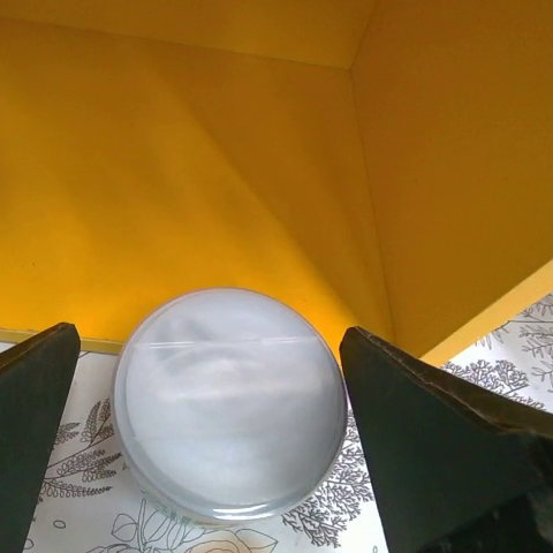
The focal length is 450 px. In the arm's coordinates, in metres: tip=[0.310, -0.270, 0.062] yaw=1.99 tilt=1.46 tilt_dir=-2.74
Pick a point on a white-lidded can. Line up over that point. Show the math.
White-lidded can: at (230, 398)
Going straight down, the gripper lands at: (204, 339)
Gap right in the image ≈ 0.006 m
Gap up in the image ≈ -0.024 m
Image right, in the arm's axes = (cos(yaw), sin(yaw)) = (cos(1.99), sin(1.99)) = (-0.407, 0.913)
Image up, in the arm's axes = (-sin(yaw), cos(yaw)) = (-0.913, -0.407)
Move = gap right · image right + gap up · image up = 0.006 · (-0.407, 0.913) + (-0.024) · (-0.913, -0.407) = (0.019, 0.015) m
New position = tip + move = (0.310, -0.270) + (0.019, 0.015) = (0.329, -0.255) m
Length of the move = √(0.019² + 0.015²) = 0.024 m
Lined up before the move (within 0.02 m)? 0.024 ≥ 0.02, so no
